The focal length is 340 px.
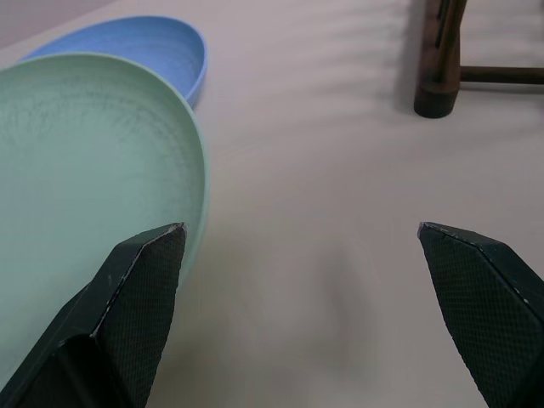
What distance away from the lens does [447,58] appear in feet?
0.651

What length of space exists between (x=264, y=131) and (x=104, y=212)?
0.110 meters

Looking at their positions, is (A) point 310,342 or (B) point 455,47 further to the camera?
(B) point 455,47

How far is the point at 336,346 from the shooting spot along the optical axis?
13.4 cm

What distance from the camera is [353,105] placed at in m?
0.226

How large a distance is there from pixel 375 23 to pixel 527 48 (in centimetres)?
11.5

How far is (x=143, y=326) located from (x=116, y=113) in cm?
15.1

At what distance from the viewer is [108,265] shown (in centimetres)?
6.9

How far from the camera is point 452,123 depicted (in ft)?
0.655

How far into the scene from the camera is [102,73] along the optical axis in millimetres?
187

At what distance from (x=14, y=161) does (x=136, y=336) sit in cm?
17.5

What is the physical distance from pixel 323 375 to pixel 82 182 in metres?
0.150

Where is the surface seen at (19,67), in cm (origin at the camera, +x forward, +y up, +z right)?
(18.1, 7.5, -13.7)

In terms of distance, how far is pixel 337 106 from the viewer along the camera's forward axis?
22.8cm

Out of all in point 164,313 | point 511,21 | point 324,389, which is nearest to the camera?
point 164,313

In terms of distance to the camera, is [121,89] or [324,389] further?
[121,89]

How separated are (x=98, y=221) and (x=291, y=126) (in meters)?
0.129

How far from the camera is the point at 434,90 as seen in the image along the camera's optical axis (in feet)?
0.663

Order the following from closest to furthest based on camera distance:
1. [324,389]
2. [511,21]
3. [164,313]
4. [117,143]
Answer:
1. [164,313]
2. [324,389]
3. [117,143]
4. [511,21]

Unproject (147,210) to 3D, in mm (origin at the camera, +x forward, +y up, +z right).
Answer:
(156, -3, -58)

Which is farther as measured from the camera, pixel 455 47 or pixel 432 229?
pixel 455 47

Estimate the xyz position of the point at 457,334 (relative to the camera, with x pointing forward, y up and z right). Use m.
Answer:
(0.082, -0.032, 0.046)

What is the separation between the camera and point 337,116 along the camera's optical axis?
0.222 meters
